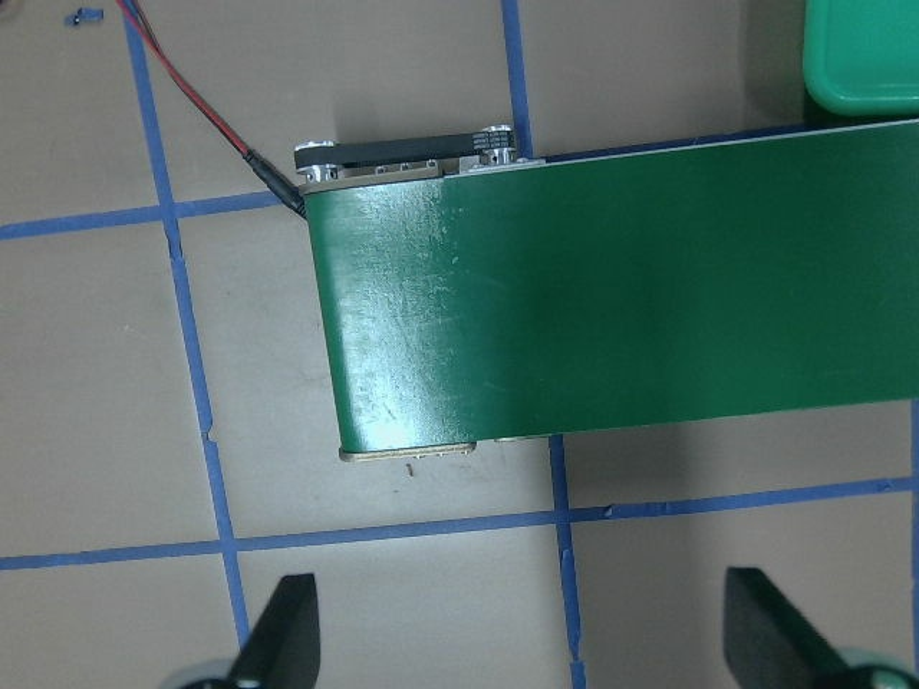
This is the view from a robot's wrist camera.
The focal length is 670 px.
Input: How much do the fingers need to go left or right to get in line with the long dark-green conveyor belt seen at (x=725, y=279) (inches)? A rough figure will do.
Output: 5 in to the right.
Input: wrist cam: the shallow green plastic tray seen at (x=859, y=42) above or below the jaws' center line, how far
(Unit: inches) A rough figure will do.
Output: 8 in up.
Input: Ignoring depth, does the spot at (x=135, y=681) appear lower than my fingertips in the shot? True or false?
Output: True.
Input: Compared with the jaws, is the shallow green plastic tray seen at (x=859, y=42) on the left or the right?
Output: Right.
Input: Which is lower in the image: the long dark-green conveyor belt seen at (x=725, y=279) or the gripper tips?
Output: The gripper tips.
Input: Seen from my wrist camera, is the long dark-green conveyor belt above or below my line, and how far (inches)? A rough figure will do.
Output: 3 in up.
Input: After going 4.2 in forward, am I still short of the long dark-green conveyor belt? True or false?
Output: True.
